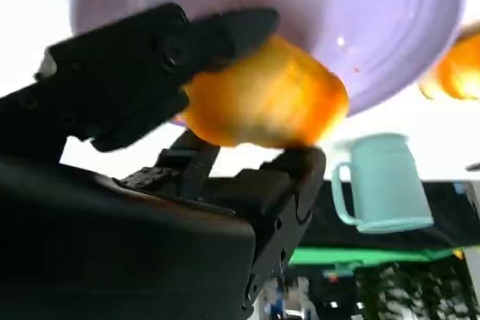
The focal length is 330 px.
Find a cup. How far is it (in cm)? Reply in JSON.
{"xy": [389, 198], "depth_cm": 33.2}
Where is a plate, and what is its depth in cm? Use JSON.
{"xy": [372, 4], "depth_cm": 17.8}
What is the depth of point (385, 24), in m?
0.191
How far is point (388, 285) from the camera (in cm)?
366.9
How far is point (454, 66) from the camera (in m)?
0.211
